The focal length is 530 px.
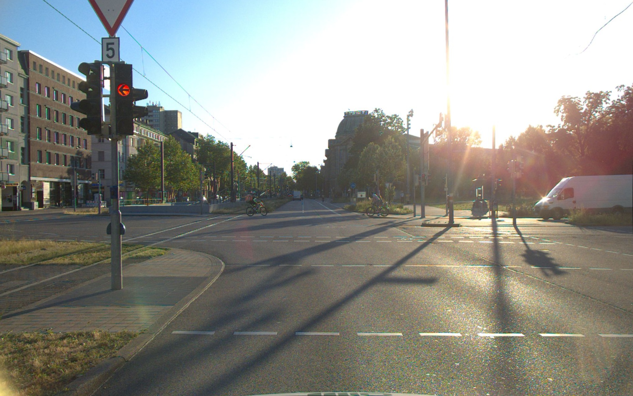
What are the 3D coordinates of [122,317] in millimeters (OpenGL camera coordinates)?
(-2497, -1465, -6683)

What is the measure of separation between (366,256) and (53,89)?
79.8 metres

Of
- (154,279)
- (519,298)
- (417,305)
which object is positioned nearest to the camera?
(417,305)

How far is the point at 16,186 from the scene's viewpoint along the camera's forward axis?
69.2m

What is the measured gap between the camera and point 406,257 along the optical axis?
13.5 meters

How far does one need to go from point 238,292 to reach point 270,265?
342cm

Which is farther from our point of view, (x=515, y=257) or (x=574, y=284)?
(x=515, y=257)

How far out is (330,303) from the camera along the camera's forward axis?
765 cm

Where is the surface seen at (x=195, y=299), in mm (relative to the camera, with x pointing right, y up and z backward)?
(-1855, -1471, -7847)

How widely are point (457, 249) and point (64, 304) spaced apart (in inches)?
417

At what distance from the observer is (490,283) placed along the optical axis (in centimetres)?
936

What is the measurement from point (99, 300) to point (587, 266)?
10.3m

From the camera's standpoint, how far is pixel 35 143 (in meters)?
74.4

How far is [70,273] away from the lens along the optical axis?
1113 centimetres

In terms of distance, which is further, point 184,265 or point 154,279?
point 184,265

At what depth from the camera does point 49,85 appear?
79329mm

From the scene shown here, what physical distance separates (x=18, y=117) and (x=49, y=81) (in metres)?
10.6

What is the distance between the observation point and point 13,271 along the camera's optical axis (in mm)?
11299

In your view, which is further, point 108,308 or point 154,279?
point 154,279

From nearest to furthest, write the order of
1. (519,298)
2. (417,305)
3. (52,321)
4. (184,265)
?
(52,321) → (417,305) → (519,298) → (184,265)

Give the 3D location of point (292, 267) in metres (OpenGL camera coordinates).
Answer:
(-0.63, -1.48, -11.48)

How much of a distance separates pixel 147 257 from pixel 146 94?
18.6 ft

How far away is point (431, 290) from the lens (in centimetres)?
877
